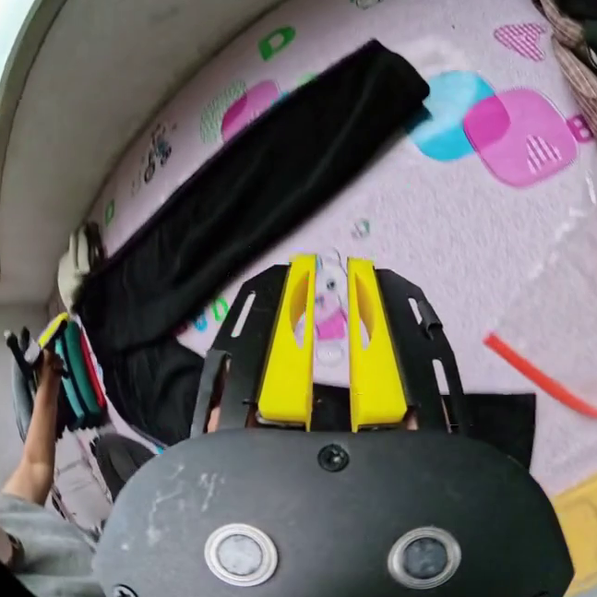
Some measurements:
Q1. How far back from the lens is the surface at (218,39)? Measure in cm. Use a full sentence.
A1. Looking through the camera, the surface at (218,39) is about 46.8 cm away.

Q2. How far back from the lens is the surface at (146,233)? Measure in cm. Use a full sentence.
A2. Looking through the camera, the surface at (146,233) is about 60.5 cm away.

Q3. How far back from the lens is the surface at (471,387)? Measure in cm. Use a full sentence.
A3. Looking through the camera, the surface at (471,387) is about 27.9 cm away.

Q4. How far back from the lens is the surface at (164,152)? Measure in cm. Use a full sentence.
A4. Looking through the camera, the surface at (164,152) is about 61.2 cm away.

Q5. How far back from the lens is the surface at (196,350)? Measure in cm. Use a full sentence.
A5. Looking through the camera, the surface at (196,350) is about 54.6 cm away.

